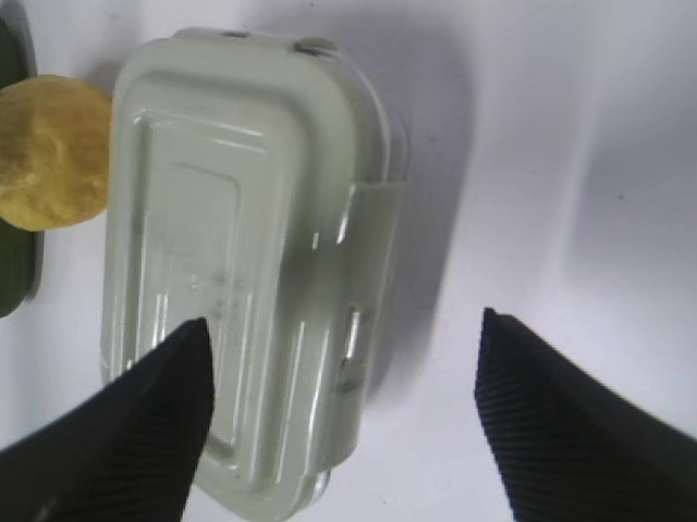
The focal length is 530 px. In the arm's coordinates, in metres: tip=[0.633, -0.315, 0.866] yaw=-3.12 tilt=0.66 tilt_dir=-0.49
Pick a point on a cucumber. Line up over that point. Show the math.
Cucumber: pixel (17, 244)
Going straight down, the gripper lands at: (465, 291)
Offset right in the picture ≈ -0.273 m
Offset up in the picture ≈ 0.000 m
Picture right, in the arm's axes = (cos(yaw), sin(yaw)) = (cos(-3.12), sin(-3.12)) = (-1.000, -0.022)
Picture up, in the arm's axes = (-sin(yaw), cos(yaw)) = (0.022, -1.000)
Move = offset right × picture right + offset up × picture up = -0.273 × (-1.000, -0.022) + 0.000 × (0.022, -1.000) = (0.273, 0.006) m
Goal = tip + move = (0.633, -0.315) + (0.273, 0.006) = (0.906, -0.309) m
Distance to move = √(0.273² + 0.006²) = 0.273 m
Lined up before moving (within 0.02 m)? 0.273 ≥ 0.02, so no
